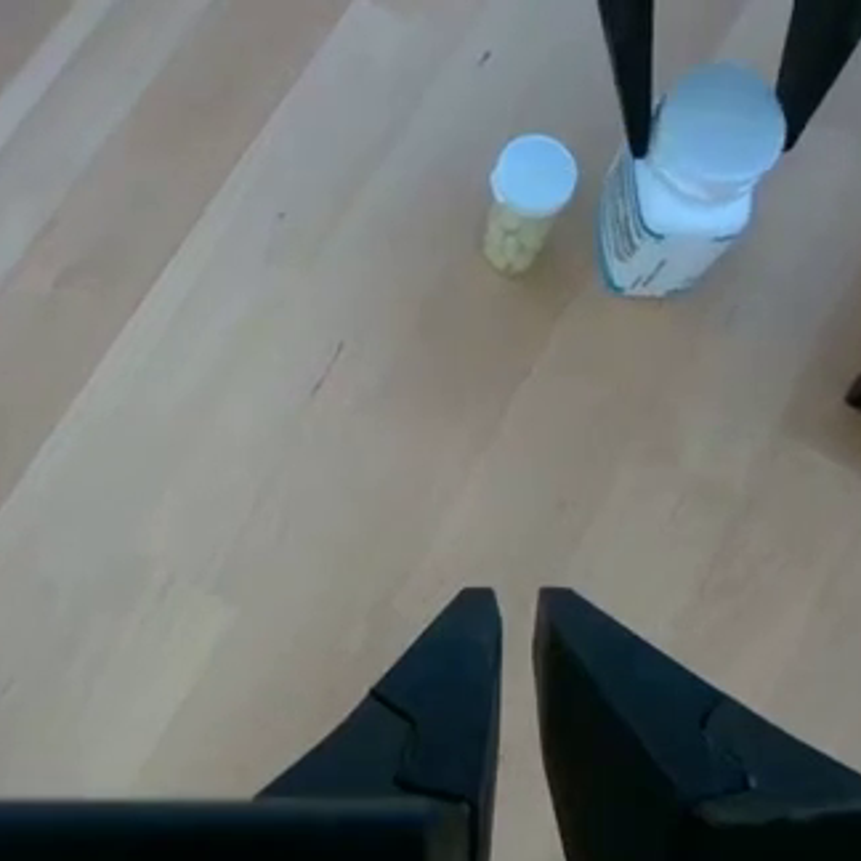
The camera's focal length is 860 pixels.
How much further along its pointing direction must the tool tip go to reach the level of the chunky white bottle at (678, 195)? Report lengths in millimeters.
~193 mm
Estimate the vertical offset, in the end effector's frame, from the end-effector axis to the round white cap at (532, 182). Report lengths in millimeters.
52 mm up
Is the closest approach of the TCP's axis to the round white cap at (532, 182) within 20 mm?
nope
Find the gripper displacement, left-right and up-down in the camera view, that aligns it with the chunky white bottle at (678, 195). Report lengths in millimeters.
69 mm to the right and 49 mm up
